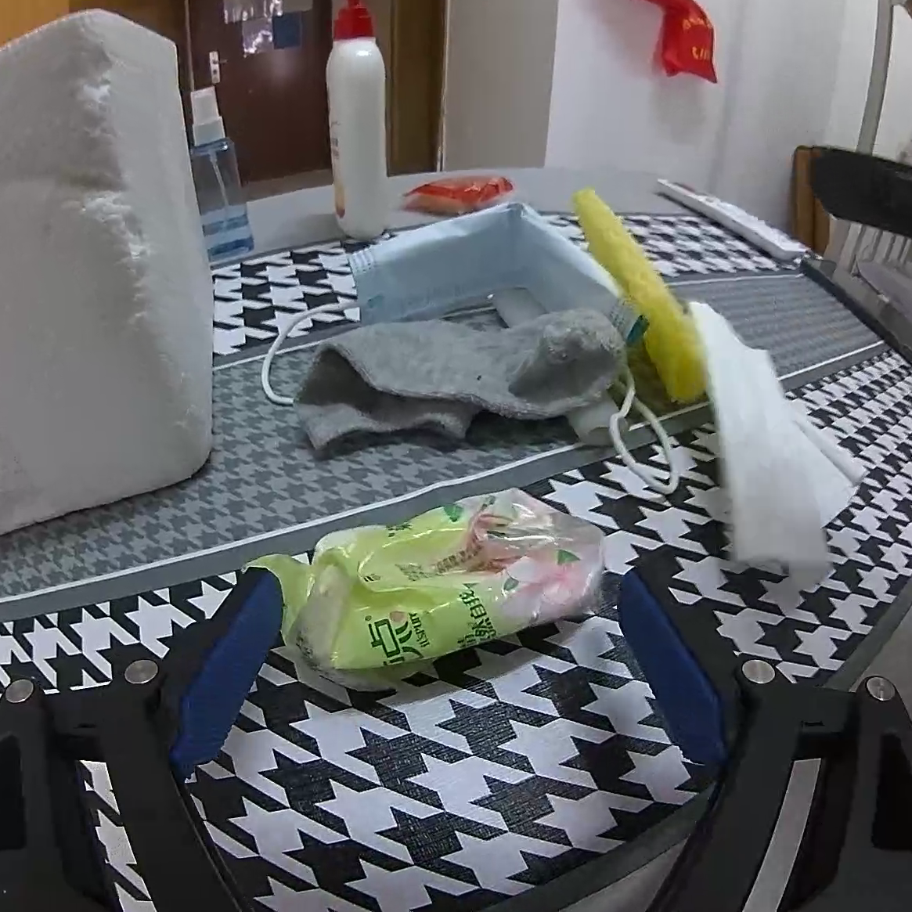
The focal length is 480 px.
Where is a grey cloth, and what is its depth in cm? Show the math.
Location: (398, 376)
Endpoints: (301, 391), (620, 367)
Span in pixels = √((620 − 301)² + (391 − 367)²) = 320 px
Real span ≈ 11.8 cm
Depth = focal length × real span / span in pixels = 480 × 11.8 / 320 = 17.7 cm
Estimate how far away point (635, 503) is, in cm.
16.0
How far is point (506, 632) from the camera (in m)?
0.101
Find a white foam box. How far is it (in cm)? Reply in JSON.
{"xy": [63, 288], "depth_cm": 9.6}
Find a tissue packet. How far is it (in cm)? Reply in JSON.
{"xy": [434, 585], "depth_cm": 10.2}
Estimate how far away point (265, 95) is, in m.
2.674
